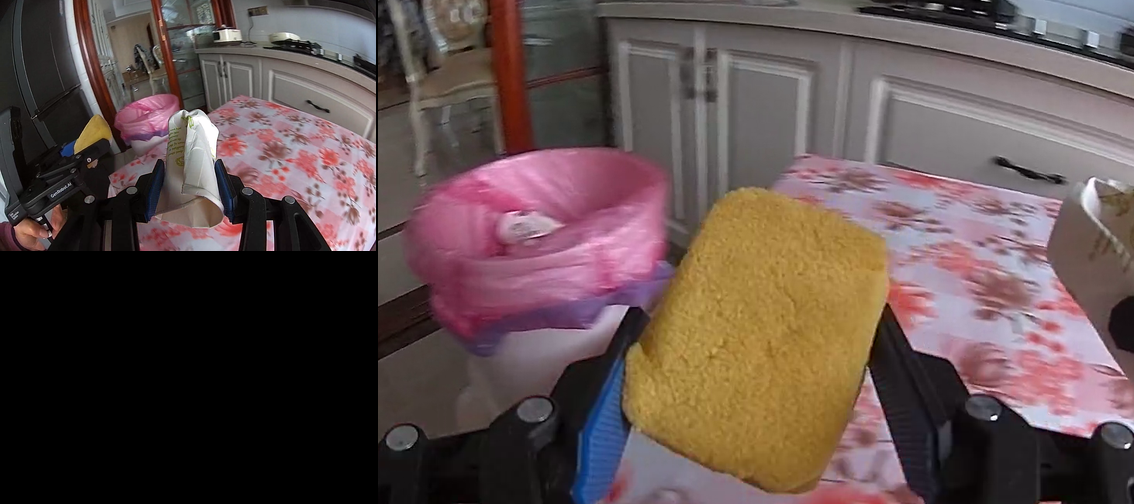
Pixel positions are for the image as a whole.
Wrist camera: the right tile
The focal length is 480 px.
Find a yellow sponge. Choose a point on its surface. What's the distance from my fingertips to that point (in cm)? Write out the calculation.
Where the fingertips would meet: pixel (760, 324), depth: about 13.1 cm
Yellow sponge: pixel (762, 341), depth: about 9.5 cm
Ahead = object depth - fingertip depth = 9.5 - 13.1 = -3.6 cm
Right of the fingertips: about 0.1 cm
Down from the fingertips: about -0.6 cm
Total distance = sqrt(ahead^2 + right^2 + down^2) = sqrt((-3.6)^2 + 0.1^2 + (-0.6)^2) = 3.7 cm
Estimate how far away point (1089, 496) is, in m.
0.052
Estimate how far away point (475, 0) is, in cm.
283.8
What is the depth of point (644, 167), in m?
0.450
